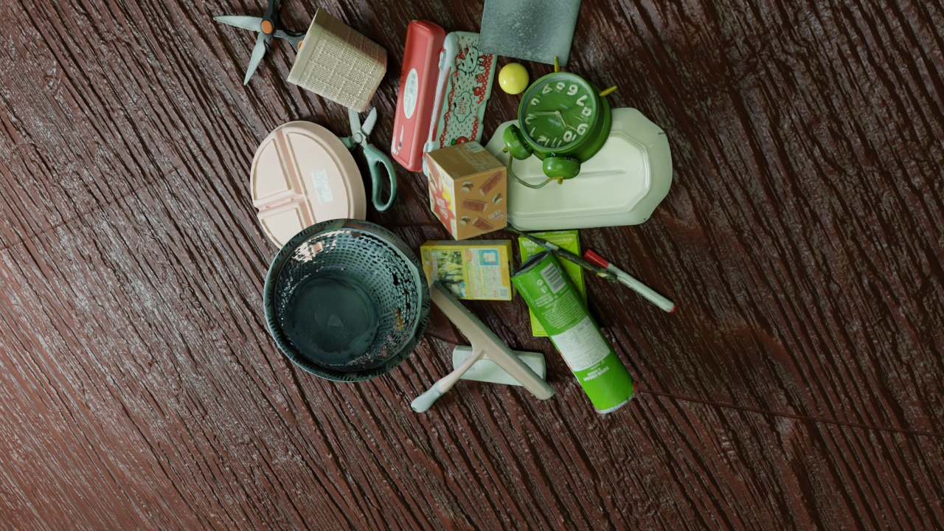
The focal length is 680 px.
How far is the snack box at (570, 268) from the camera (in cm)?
98.2
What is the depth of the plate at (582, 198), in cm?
91.5
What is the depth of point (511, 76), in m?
0.874
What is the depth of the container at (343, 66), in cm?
93.1
